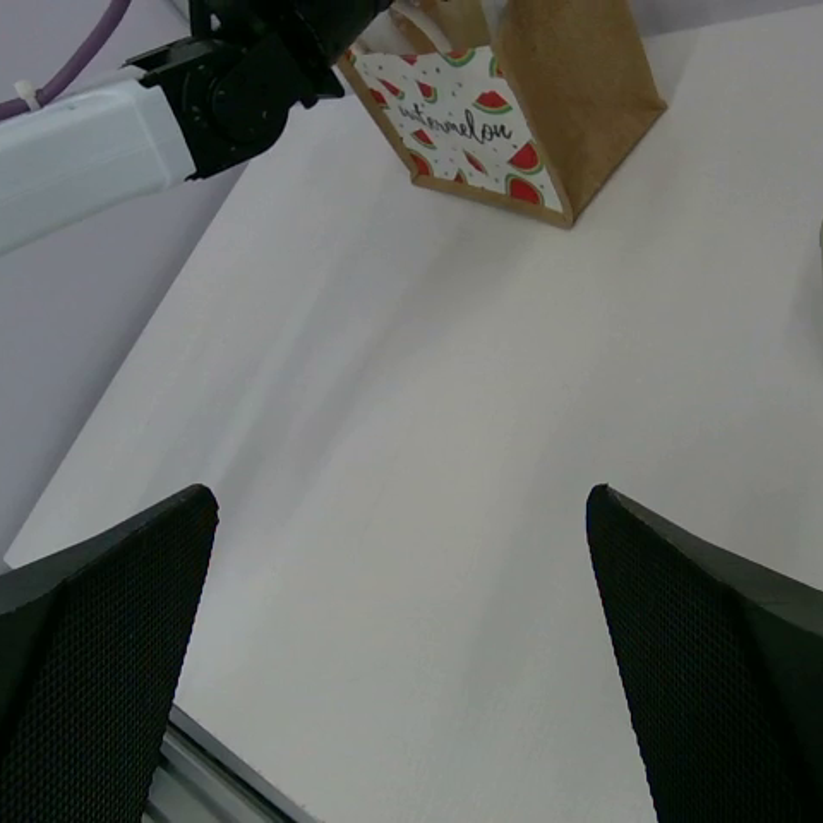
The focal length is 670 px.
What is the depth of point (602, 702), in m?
0.366
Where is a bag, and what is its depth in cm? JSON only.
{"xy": [520, 103], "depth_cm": 47.3}
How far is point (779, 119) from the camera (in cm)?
49.3
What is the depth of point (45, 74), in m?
0.736
